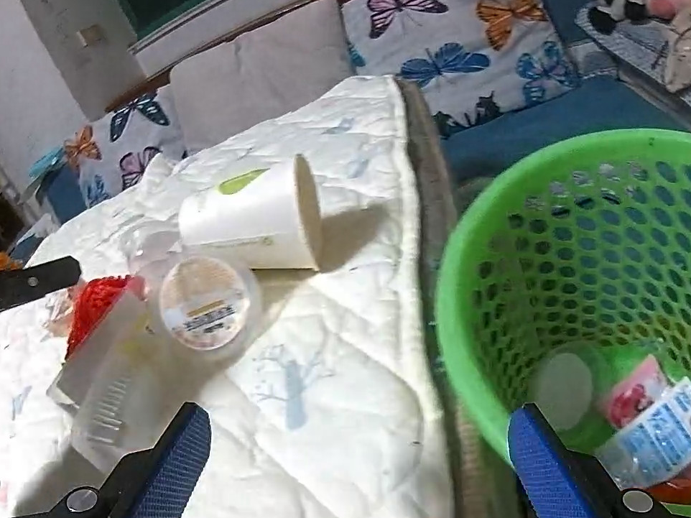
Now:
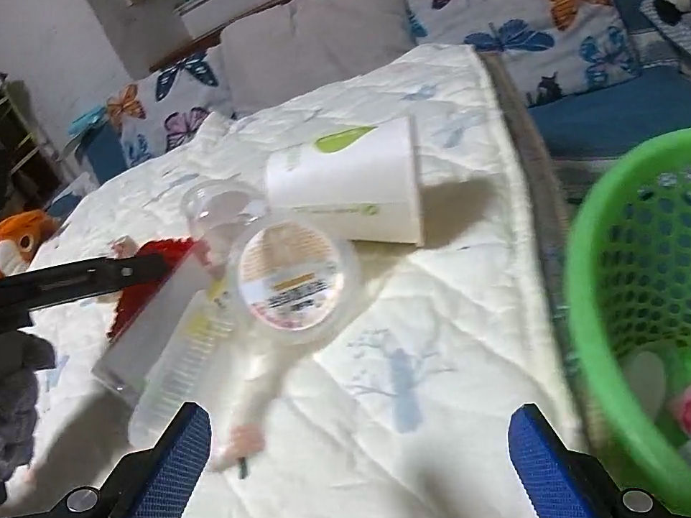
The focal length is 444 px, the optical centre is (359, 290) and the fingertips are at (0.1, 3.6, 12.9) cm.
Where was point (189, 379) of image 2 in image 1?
[121, 395]
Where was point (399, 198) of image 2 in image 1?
[290, 230]
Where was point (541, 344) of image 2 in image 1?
[412, 349]
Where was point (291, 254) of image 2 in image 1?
[202, 284]
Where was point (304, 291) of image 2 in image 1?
[215, 315]
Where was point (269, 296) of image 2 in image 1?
[184, 321]
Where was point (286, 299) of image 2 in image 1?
[200, 323]
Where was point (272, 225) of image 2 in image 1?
[185, 260]
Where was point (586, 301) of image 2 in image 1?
[452, 308]
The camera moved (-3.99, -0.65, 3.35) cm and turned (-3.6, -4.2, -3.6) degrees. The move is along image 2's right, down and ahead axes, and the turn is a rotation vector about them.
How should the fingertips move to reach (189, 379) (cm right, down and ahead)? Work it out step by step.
Same point in image 1: (121, 395)
Lens distortion: too large to triangulate
Depth ≈ 21.7 cm
Right of the camera ≈ -8.9 cm
Down from the camera ≈ 4.7 cm
Offset = (right, down, depth) − fingertips = (-8.9, 4.7, 21.7) − (0.1, 3.6, 12.9) = (-9.0, 1.1, 8.8) cm
If I closed now, would that point be between the fingertips? no
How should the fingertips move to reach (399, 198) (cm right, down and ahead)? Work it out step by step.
Same point in image 1: (290, 230)
Lens distortion: small
Corrected for the turn = (290, 230) rotated by (3.6, 4.2, 3.6) degrees = (327, 199)
Shift in x = 327 − 399 = -72 px
Pixels from centre = 327 − 359 = -32 px
Depth = (focal length × move right − pixels from centre × move ahead) / shift = (444 × (-3.99) − (-32) × 3.35) / (-72) = (-1771.56 − (-107.2)) / (-72) = -1664.36 / (-72) = 23.1 cm
Right of the camera = (x − centre x) × depth / focal length = (399 − 359) × 23.1 / 444 = 2.1 cm
Down from the camera = (y − centre y) × depth / focal length = (198 − 290) × 23.1 / 444 = -4.8 cm
Offset = (right, down, depth) − fingertips = (2.1, -4.8, 23.1) − (0.1, 3.6, 12.9) = (2.0, -8.4, 10.2) cm
If I closed now, would that point be between the fingertips? no
